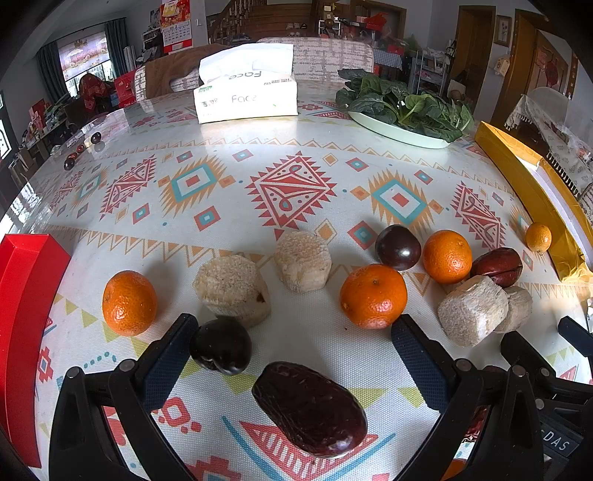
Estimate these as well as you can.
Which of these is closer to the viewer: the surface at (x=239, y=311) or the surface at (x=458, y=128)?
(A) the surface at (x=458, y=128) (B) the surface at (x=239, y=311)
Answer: (B) the surface at (x=239, y=311)
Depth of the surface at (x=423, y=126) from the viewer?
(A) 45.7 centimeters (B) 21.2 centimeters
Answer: (B) 21.2 centimeters
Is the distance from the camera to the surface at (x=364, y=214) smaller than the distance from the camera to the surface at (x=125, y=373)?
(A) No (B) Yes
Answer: (A) No
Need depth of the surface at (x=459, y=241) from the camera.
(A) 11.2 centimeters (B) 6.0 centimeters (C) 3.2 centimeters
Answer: (A) 11.2 centimeters
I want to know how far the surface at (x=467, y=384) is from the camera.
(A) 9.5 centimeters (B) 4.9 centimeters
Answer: (B) 4.9 centimeters
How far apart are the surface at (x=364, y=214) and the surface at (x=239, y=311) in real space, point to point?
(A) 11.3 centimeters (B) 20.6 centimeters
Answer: (A) 11.3 centimeters
